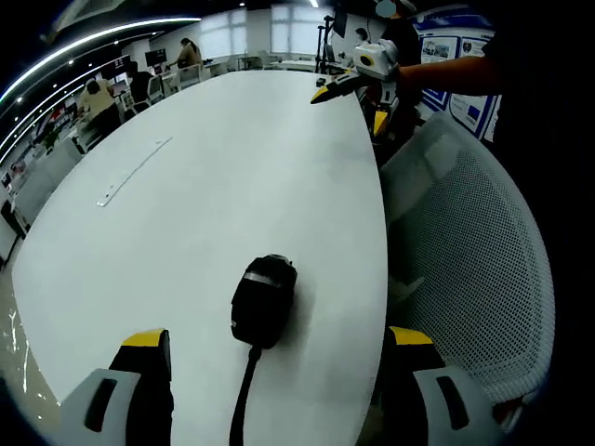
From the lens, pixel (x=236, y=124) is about 50.7cm away.
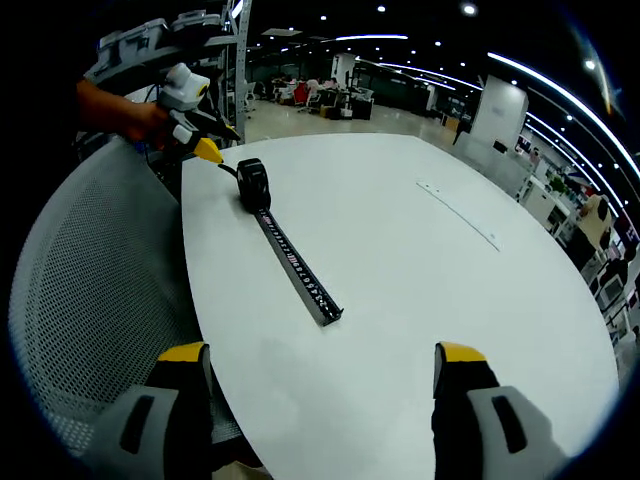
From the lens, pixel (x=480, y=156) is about 87.0cm away.
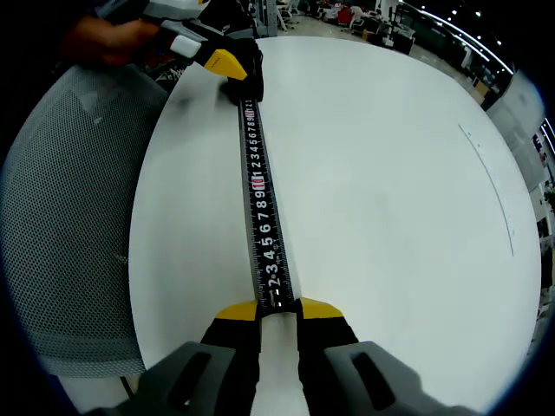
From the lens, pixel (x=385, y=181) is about 16.1cm away.
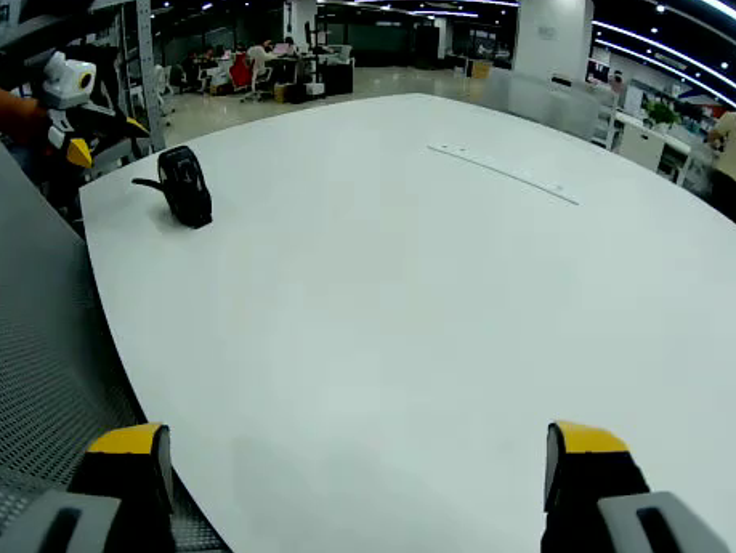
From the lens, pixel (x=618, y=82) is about 380.7cm away.
